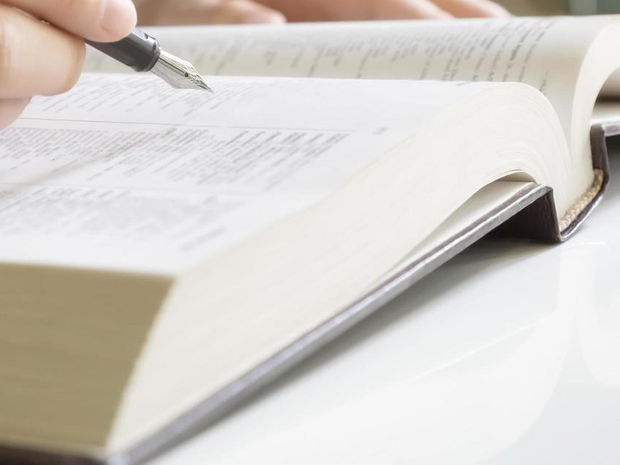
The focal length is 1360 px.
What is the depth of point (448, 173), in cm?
32.8
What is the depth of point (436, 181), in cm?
32.4
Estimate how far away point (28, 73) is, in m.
0.311
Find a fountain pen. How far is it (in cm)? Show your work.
Pixel: (152, 59)
Endpoints: (88, 40), (209, 87)
Size in pixels = √((209 − 88)² + (87 − 40)²) = 130 px
Real size ≈ 3.3 cm
Distance from the camera = focal length × real size / size in pixels = 1360 × 3.3 / 130 = 34.5 cm
